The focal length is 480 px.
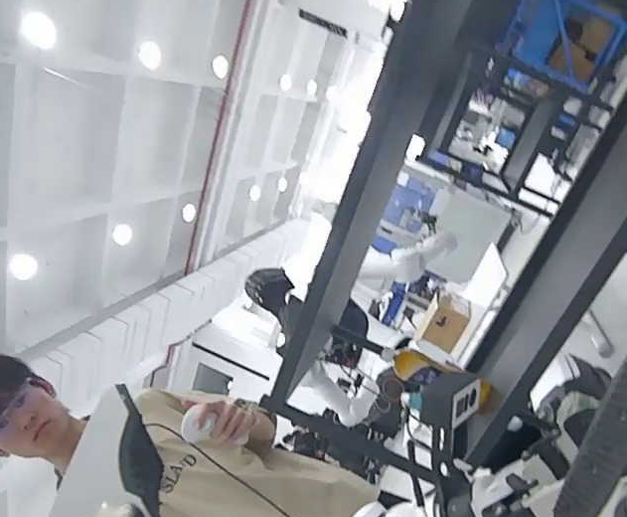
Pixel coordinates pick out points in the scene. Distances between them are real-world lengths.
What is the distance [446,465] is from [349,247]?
36.1 centimetres

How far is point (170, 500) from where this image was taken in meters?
0.866

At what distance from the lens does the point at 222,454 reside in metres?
0.907

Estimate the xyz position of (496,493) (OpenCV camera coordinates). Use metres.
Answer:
(0.137, 0.184, 0.333)

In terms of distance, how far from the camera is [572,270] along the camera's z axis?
2.105 ft

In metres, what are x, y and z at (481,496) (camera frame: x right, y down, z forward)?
(0.129, 0.192, 0.344)

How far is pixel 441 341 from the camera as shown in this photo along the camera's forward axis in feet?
5.636

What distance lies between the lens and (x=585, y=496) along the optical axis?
7.4 centimetres

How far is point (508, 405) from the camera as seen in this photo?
65.4 cm

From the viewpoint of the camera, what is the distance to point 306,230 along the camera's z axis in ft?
19.583

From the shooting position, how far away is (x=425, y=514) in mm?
378

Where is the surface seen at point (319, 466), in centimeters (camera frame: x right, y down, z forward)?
(0.2, 41.3, 89.3)

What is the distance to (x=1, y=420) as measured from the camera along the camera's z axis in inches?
35.59
